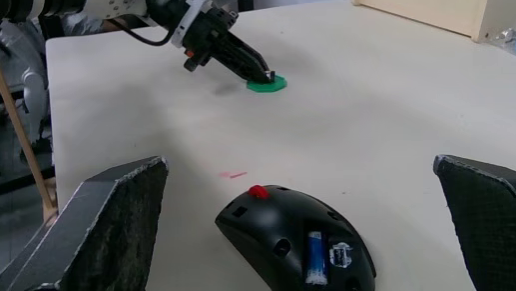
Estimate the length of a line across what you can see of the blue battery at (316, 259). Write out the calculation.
Physical span ≈ 3.0 cm
Endpoints: (316, 231), (316, 284)
Apparent span = 284 - 231 = 53 px
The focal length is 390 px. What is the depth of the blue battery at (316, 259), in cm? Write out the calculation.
Depth = focal length * physical span / apparent span = 390 * 3.0 / 53 = 22.1 cm
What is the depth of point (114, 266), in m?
0.07
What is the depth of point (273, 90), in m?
0.45
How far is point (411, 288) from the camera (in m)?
0.22
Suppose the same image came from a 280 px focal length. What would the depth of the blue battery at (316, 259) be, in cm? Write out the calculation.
Depth = focal length * physical span / apparent span = 280 * 3.0 / 53 = 15.8 cm
